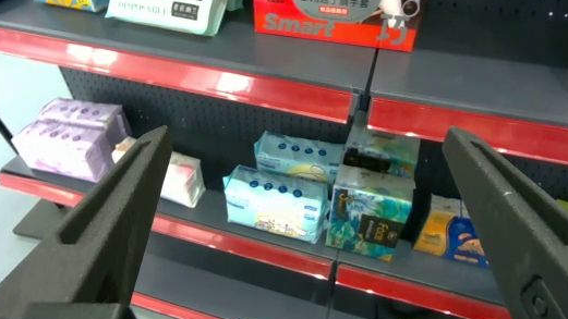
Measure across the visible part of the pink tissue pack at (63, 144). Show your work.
Physical size ~ 11.1 cm
Endpoints: (59, 173), (66, 124)
Size in the image = sqrt((66 - 59)**2 + (173 - 124)**2) = 49 px
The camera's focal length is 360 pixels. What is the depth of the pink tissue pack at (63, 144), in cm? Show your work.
Distance = focal length * physical size / size in the image = 360 * 11.1 / 49 = 81.6 cm
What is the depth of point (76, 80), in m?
0.93
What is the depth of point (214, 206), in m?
0.79
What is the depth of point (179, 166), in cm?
74.8
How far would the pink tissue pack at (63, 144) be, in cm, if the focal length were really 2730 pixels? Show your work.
Distance = focal length * physical size / size in the image = 2730 * 11.1 / 49 = 618.4 cm
